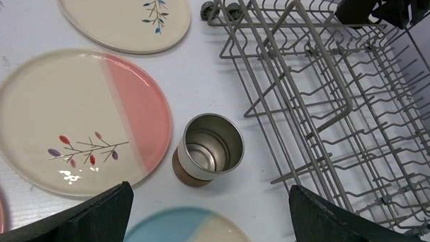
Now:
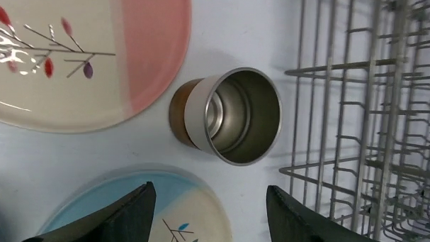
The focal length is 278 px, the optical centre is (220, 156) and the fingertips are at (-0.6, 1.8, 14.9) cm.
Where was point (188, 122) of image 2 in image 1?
[188, 169]
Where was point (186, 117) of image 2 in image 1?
[184, 167]
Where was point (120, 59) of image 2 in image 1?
[132, 143]
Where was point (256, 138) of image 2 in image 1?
[235, 155]
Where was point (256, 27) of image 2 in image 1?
[215, 100]
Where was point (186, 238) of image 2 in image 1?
out of view
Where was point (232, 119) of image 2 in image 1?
[218, 155]
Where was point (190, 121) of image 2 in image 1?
[188, 168]
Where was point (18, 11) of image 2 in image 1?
[73, 135]
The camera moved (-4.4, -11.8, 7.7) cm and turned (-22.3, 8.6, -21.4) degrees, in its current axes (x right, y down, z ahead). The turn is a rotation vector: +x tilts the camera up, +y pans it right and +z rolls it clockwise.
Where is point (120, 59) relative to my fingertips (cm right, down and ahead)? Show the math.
Same point in image 1: (132, 143)
Lens distortion: small
Without the rotation = (132, 143) rotated by (22.3, -8.6, 21.4) degrees = (105, -24)
Disparity in y = -24 − 59 = -83 px
Pixels from centre = -24 − 156 = -180 px
Depth = (focal length × move down − pixels from centre × move ahead) / disparity = (278 × (-11.8) − (-180) × 7.7) / (-83) = (-3280.4 − (-1386)) / (-83) = -1894.4 / (-83) = 22.8 cm
Right of the camera = (x − centre x) × depth / focal length = (120 − 220) × 22.8 / 278 = -8.2 cm
Down from the camera = (y − centre y) × depth / focal length = (59 − 156) × 22.8 / 278 = -8.0 cm
From the fingertips = (right, down, depth) − fingertips = (-8.2, -8.0, 22.8) − (-0.6, 1.8, 14.9) = (-7.6, -9.8, 7.9) cm
Would the fingertips close on that exact spot? no
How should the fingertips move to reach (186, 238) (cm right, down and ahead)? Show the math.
Same point in image 1: out of view, so can't triangulate
Estimated depth ≈ 29.8 cm
Right of the camera = (x − centre x) × depth / focal length = (186 − 220) × 29.8 / 278 = -3.6 cm
Down from the camera = (y − centre y) × depth / focal length = (238 − 156) × 29.8 / 278 = 8.8 cm
From the fingertips = (right, down, depth) − fingertips = (-3.6, 8.8, 29.8) − (-0.6, 1.8, 14.9) = (-3.0, 7.0, 14.9) cm
Would the fingertips close on that exact spot? no
